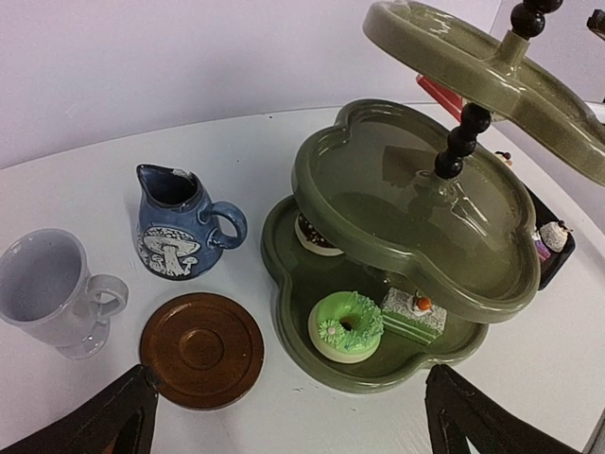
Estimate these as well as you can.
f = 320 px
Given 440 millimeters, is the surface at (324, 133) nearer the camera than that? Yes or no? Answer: Yes.
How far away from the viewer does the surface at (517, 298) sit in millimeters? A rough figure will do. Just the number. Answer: 179
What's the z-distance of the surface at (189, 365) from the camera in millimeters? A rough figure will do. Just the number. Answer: 245
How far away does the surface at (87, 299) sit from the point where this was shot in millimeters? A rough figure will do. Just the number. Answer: 198
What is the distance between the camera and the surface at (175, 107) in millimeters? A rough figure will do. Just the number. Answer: 484
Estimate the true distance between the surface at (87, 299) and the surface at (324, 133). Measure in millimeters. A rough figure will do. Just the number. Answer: 223
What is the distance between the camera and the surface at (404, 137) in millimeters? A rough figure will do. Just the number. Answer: 299
